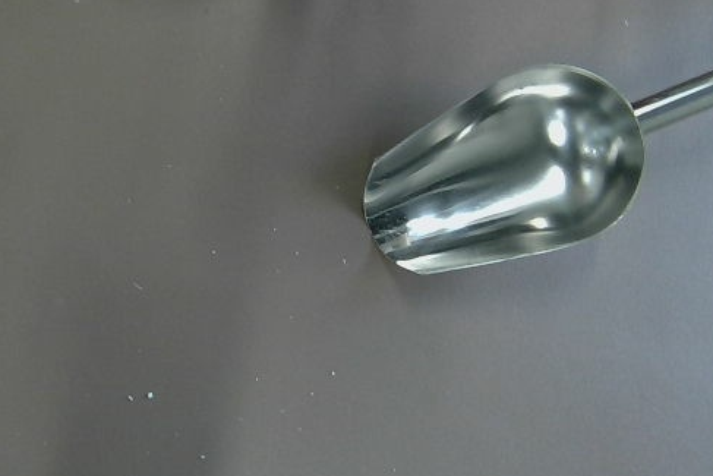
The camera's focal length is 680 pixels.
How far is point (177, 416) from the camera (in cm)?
37.8
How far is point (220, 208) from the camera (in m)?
0.394
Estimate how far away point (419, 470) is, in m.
0.376
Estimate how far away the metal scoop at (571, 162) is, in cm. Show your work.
Real span ≈ 9.4 cm
Edges: (533, 68), (600, 230)
Span in the image = √((600 − 533)² + (230 − 68)²) = 175 px
Depth = focal length × real span ÷ span in the image = 680 × 9.4 ÷ 175 = 36.5 cm
